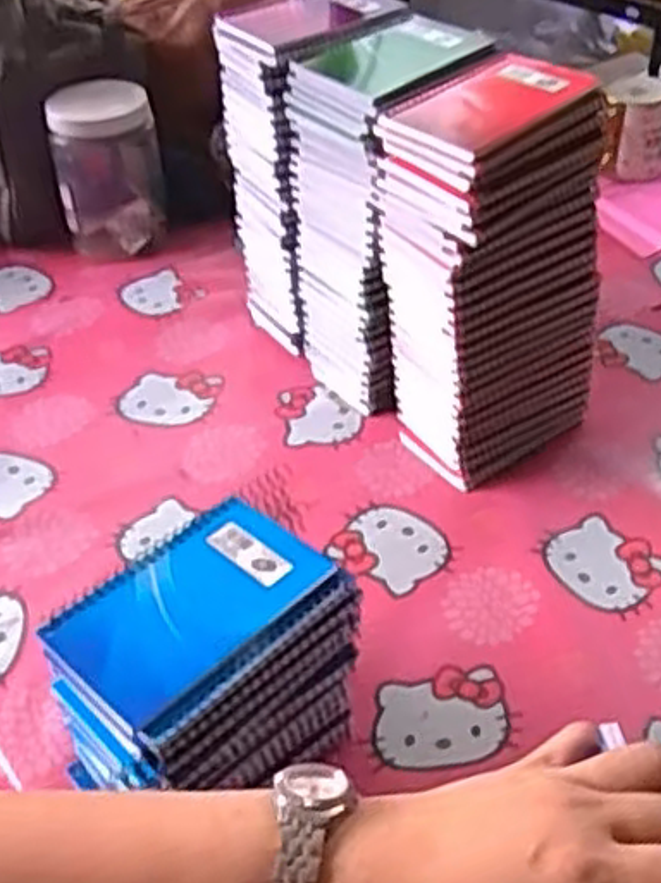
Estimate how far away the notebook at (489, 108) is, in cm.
70.0
